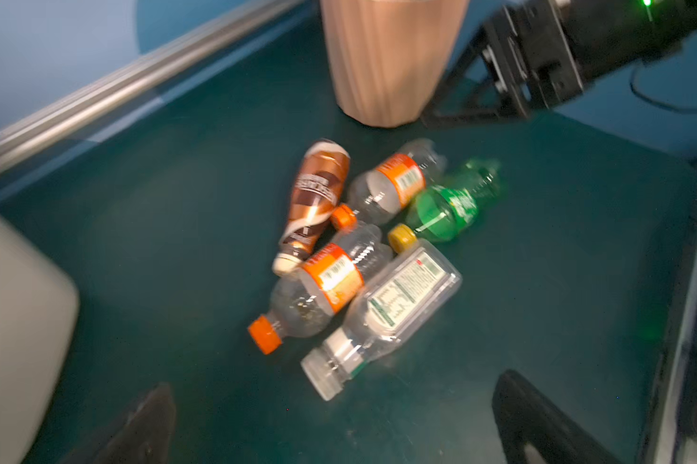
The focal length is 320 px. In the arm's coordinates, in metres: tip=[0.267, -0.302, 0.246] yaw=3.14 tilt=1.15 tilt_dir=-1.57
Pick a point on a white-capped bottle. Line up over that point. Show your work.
White-capped bottle: pixel (391, 305)
Going straight down, the gripper lands at: (328, 450)
Error right in the image ≈ 0.059 m
Error up in the image ≈ 0.094 m
Image right, in the arm's axes = (cos(yaw), sin(yaw)) = (cos(3.14), sin(3.14)) = (-1.000, 0.002)
Image up, in the arm's axes = (-sin(yaw), cos(yaw)) = (-0.002, -1.000)
Move = error right * image right + error up * image up = 0.059 * (-1.000, 0.002) + 0.094 * (-0.002, -1.000) = (-0.059, -0.094) m
Goal = tip + move = (0.267, -0.302) + (-0.059, -0.094) = (0.208, -0.396) m
Length of the move = sqrt((-0.059)^2 + (-0.094)^2) = 0.111 m
Lined up already (within 0.02 m)? 0.111 >= 0.02, so no
